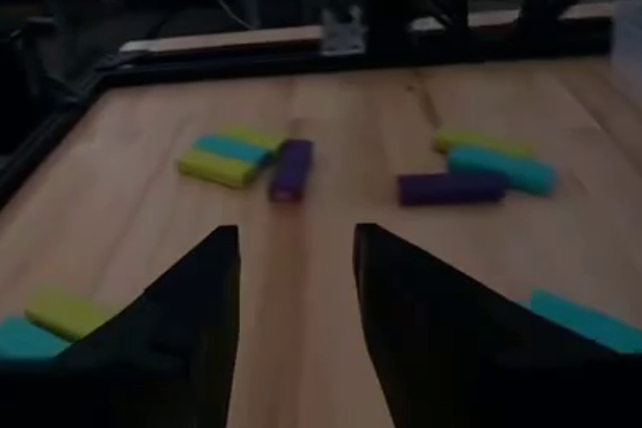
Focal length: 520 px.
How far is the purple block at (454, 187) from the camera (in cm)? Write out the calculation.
Physical size ≈ 7.8 cm
Endpoints: (398, 190), (507, 186)
Apparent size = √((507 − 398)² + (190 − 186)²) = 109 px
Distance = focal length × physical size / apparent size = 520 × 7.8 / 109 = 37.2 cm
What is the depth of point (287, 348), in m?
0.298
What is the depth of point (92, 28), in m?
3.617
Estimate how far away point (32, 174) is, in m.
0.511
